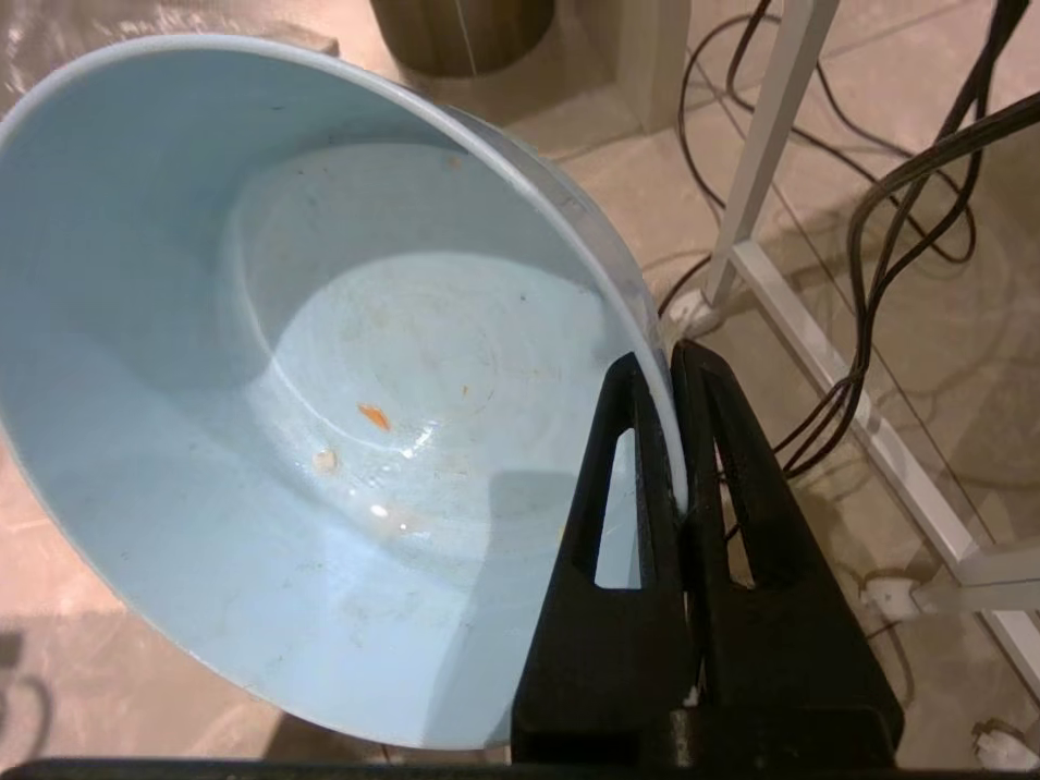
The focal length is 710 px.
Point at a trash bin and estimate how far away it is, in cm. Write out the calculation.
Location: (450, 36)
Edge pixels: (383, 38), (540, 38)
Apparent size = 540 - 383 = 157 px
Physical size: about 18.6 cm
Distance = focal length * physical size / apparent size = 710 * 18.6 / 157 = 84.1 cm
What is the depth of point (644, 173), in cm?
81.5
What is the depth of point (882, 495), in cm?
70.5
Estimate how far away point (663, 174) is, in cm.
81.5
